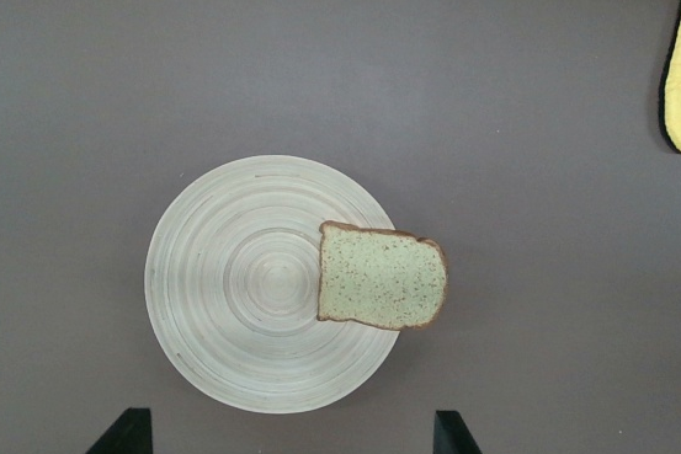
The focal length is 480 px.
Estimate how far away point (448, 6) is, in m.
0.533
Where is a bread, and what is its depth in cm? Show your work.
Pixel: (383, 279)
Endpoints: (321, 270), (446, 287)
Size in the image = sqrt((446 - 321)^2 + (287 - 270)^2) = 126 px
True size ≈ 13.9 cm
Distance from the camera = focal length * true size / size in the image = 480 * 13.9 / 126 = 53.0 cm
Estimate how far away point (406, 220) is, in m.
0.567
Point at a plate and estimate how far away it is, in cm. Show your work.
Pixel: (232, 258)
Endpoints: (264, 156), (275, 413)
Size in the image = sqrt((275 - 264)^2 + (413 - 156)^2) = 257 px
True size ≈ 29.9 cm
Distance from the camera = focal length * true size / size in the image = 480 * 29.9 / 257 = 55.8 cm
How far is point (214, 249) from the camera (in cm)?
55.6
